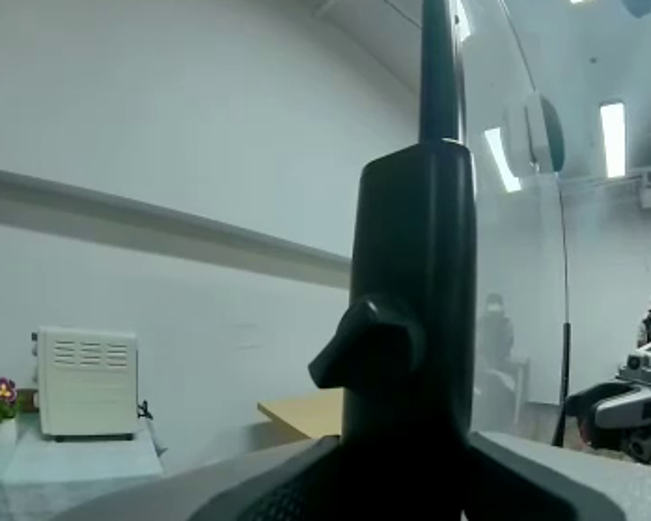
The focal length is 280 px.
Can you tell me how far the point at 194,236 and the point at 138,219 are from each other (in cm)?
24.4

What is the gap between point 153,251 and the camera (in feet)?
3.80

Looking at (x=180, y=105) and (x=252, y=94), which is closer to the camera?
(x=180, y=105)

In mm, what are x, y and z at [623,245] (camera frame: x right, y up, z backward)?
(4123, 383, -2623)

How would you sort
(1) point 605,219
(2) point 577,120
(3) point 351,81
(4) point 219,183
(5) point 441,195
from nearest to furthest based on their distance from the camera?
1. (5) point 441,195
2. (4) point 219,183
3. (3) point 351,81
4. (2) point 577,120
5. (1) point 605,219

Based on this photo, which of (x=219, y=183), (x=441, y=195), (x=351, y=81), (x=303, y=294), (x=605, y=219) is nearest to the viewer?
(x=441, y=195)

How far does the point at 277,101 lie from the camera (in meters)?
1.52

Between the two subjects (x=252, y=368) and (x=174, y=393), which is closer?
(x=174, y=393)

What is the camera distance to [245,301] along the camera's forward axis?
1.38 m

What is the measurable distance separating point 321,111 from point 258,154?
54.9cm

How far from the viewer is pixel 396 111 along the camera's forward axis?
2.14m

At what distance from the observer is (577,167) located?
277.7 cm

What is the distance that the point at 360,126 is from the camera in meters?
1.88

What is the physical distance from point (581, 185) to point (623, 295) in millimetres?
1694

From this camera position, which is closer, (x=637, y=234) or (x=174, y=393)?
(x=174, y=393)

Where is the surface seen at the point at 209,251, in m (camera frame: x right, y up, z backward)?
(-0.526, 0.049, -1.304)

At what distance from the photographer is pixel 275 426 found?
1362mm

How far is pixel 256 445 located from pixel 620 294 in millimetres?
4592

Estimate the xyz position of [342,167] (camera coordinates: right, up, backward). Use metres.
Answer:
(0.091, 0.581, -1.753)

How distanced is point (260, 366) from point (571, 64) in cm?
335.1

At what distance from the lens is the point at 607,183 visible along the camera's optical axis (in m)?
2.65

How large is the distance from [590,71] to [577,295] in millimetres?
2983

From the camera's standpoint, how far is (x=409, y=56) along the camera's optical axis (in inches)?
78.23
